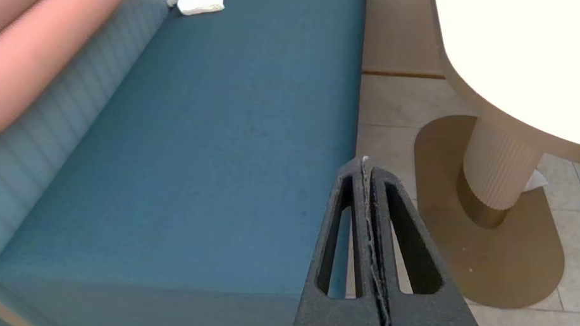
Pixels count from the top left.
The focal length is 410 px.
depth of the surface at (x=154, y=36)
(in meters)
It's about 1.087 m away.
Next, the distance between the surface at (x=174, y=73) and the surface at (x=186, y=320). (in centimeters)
About 54.2 cm, straight-line.
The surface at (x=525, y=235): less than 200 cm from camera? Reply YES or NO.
YES
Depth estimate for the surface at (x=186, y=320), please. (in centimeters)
68.9 cm or so.
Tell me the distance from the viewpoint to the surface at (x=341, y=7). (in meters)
1.132 m, roughly.
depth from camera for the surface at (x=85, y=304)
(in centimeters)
69.0 cm.
